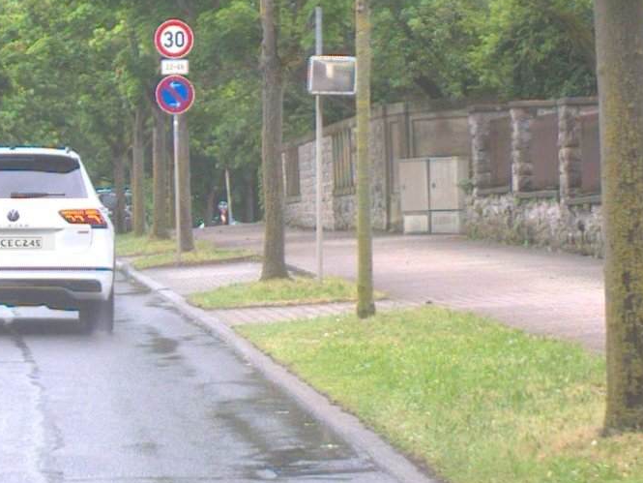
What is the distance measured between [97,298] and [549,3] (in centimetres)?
2903

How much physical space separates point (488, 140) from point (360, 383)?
1671 inches

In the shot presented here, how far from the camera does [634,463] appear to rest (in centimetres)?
1388

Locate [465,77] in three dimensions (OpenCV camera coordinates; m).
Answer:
(2.81, -3.16, 64.77)

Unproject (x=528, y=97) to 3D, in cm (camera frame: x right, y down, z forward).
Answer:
(324, -224, 5221)

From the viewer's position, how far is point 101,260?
93.0 feet

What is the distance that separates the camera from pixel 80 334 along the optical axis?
2668cm

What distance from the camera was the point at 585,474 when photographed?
45.3 feet

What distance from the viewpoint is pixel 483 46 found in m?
61.3

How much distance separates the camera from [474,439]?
51.6 ft

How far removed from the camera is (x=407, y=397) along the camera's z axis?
18.5m

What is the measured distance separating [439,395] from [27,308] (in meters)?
9.80

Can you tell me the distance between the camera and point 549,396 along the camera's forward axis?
17.7 meters

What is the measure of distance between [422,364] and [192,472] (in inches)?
196

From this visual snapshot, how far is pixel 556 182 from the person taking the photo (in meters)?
47.2

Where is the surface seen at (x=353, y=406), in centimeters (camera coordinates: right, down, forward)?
(18, 94, 1916)
